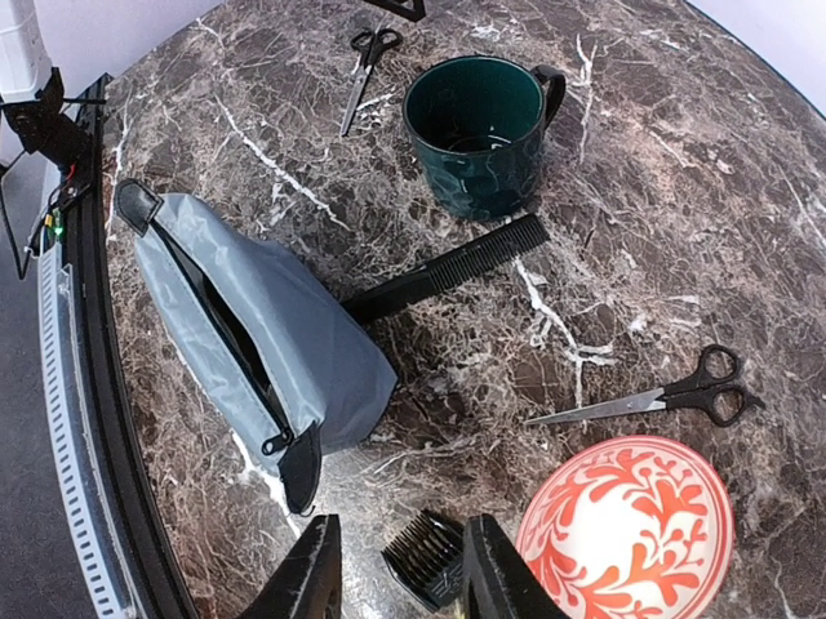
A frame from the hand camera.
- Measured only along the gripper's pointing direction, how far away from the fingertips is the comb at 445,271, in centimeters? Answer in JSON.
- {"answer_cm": 22.1}
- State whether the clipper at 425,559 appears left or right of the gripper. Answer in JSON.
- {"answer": "right"}
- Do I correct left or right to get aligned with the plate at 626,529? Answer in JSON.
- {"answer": "right"}
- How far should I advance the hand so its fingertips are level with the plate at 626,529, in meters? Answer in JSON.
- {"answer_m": 0.074}
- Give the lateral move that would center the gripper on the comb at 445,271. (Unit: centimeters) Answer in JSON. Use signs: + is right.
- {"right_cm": 3.0}
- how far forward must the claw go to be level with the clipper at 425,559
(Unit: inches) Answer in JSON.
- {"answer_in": 3.5}
